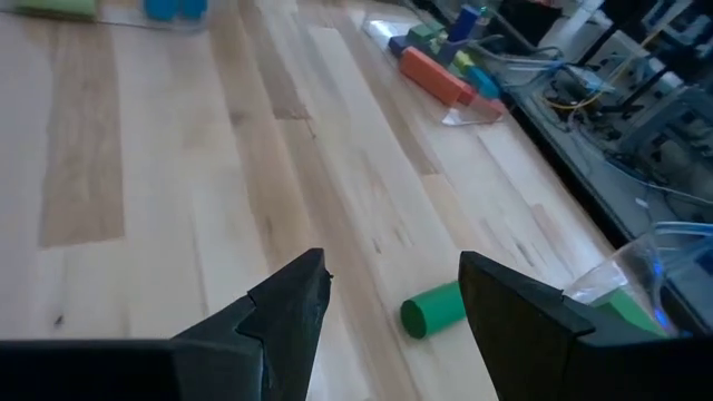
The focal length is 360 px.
What's the distance to the surface at 103,267 from the camera position?
It's roughly 0.225 metres from the lens.

Under 0.5 metres from the camera, the green cylinder at 432,309? Yes or no?
Yes

Next, the distance between the surface at 270,334 and the green cylinder at 432,309.
About 0.211 metres, straight-line.

Is it the case that the surface at 412,31 is closer to the camera than the surface at 270,334? Yes or no?
No

